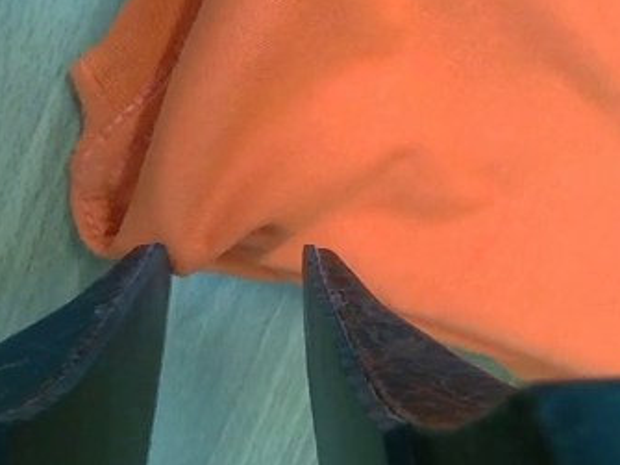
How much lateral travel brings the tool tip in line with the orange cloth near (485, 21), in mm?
Right 59 millimeters.
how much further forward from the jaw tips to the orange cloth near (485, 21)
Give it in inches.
2.2 inches.
